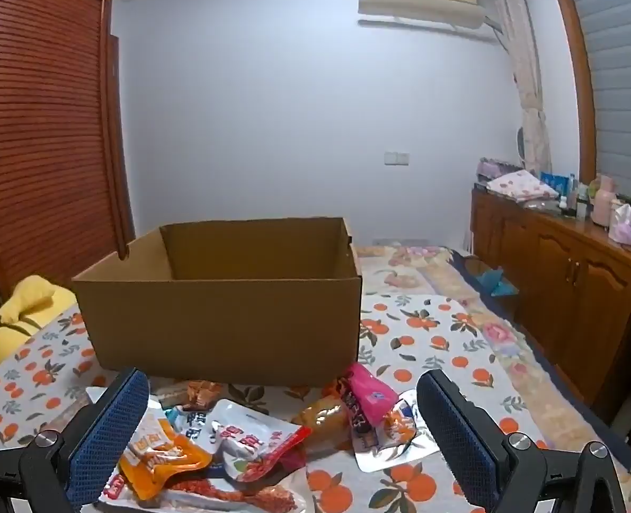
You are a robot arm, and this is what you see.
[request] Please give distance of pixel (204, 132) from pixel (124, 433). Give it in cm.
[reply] 231.2 centimetres
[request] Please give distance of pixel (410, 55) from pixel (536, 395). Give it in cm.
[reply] 213.7 centimetres
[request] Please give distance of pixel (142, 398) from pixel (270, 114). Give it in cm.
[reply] 220.5 centimetres
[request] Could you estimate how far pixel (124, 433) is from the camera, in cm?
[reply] 7.5 centimetres
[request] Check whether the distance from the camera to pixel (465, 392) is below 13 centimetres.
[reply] no
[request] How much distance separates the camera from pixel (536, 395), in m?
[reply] 0.598 metres
